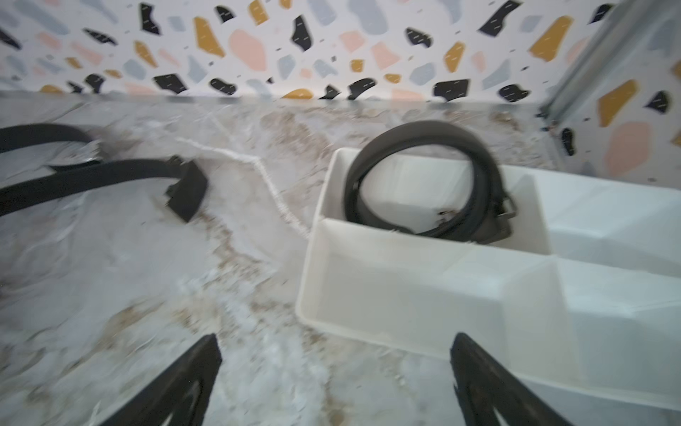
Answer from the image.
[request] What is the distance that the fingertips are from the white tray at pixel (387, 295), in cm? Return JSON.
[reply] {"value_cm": 16.3}
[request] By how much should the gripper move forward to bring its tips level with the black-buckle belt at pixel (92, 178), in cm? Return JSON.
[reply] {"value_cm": 24.0}
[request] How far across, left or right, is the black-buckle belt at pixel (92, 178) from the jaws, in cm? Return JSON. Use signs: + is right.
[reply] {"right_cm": -32.9}
